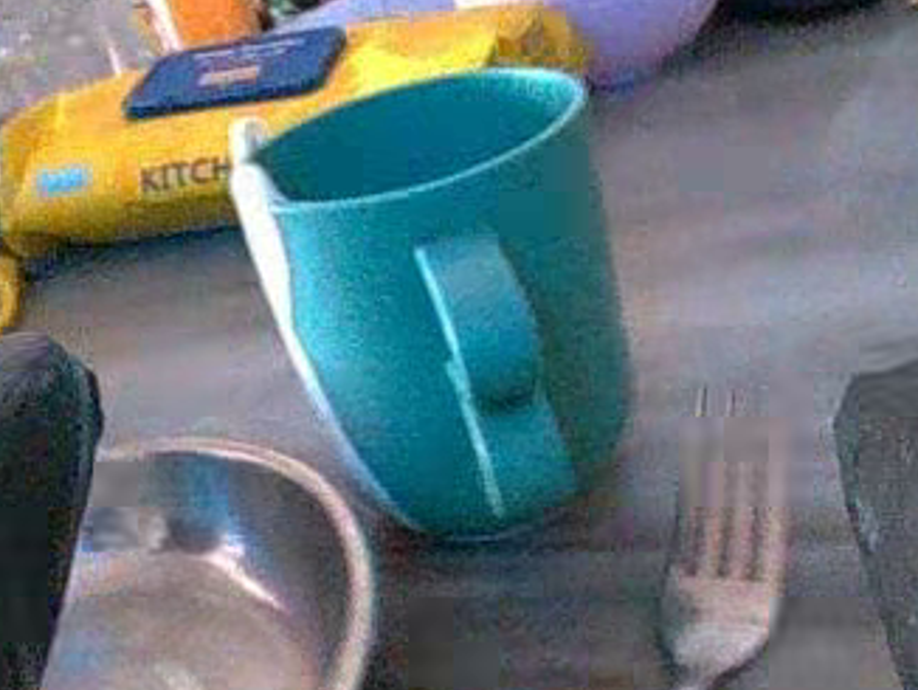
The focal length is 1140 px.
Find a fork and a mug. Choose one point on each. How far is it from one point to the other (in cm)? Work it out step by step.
Fork: pixel (725, 570), depth: about 22.3 cm
Mug: pixel (423, 229), depth: about 20.8 cm
Offset in the image plane: about 8.8 cm
Depth offset = 22.3 - 20.8 = 1.5 cm
Distance = sqrt(offset in the image plane^2 + depth offset^2) = sqrt(8.8^2 + 1.5^2) = 8.9 cm
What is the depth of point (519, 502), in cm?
20.4
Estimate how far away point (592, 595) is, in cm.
22.8
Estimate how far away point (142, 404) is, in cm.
35.8
